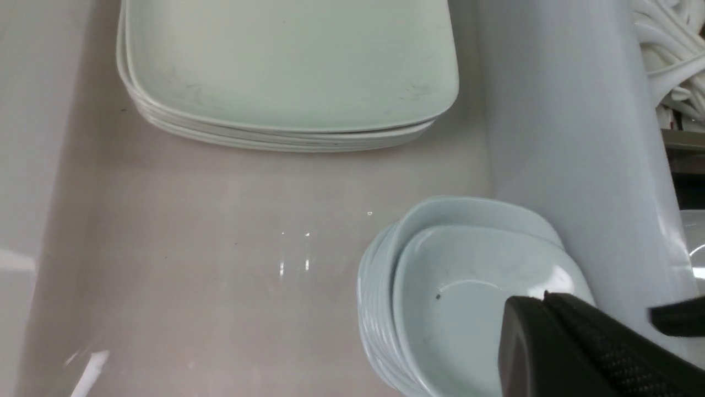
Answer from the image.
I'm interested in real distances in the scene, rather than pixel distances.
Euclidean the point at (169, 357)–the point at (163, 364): 0.6 cm.
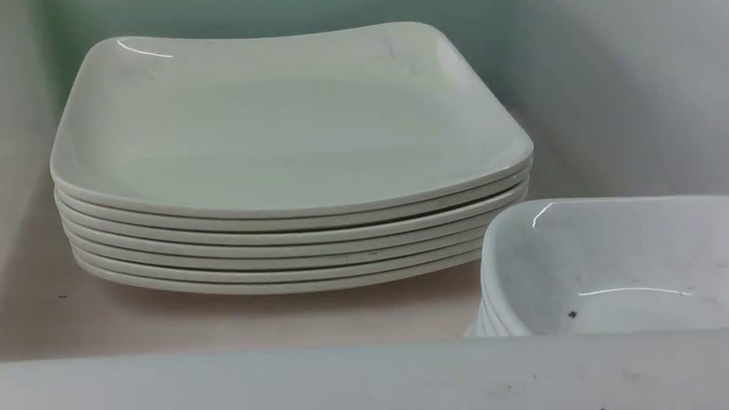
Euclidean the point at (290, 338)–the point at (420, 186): 9.7 cm.
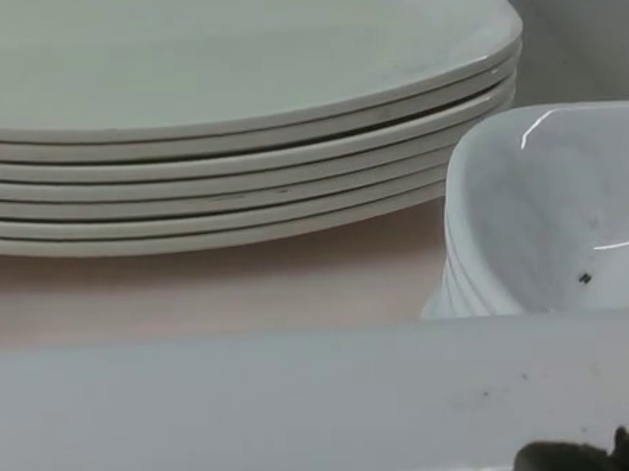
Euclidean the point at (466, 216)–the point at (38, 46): 21.7 cm.
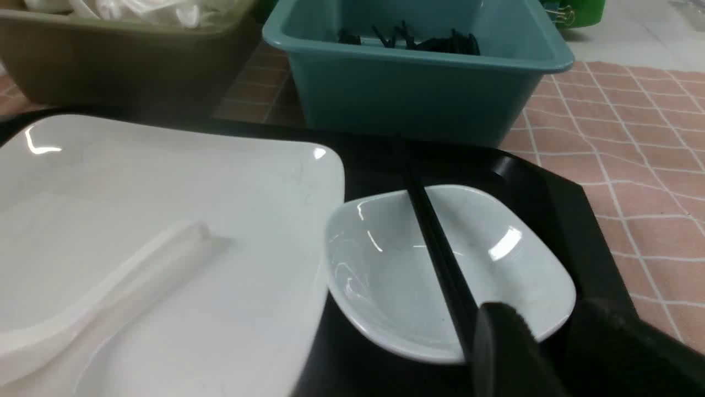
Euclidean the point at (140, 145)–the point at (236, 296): 17.2 cm.
